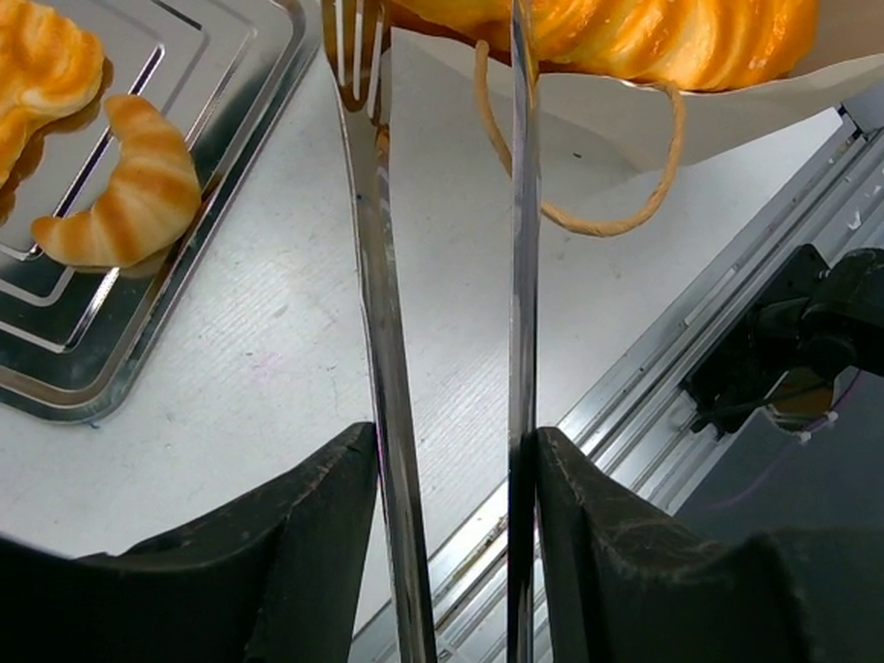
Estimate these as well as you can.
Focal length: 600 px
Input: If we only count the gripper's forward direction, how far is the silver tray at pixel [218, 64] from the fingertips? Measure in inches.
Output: 13.8 in.
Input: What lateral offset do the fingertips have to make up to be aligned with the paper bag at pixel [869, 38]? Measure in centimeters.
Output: Right 23.0 cm.
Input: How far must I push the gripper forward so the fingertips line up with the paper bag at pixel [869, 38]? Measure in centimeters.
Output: 28.4 cm.
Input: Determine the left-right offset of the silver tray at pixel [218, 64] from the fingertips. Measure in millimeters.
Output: Left 179 mm.
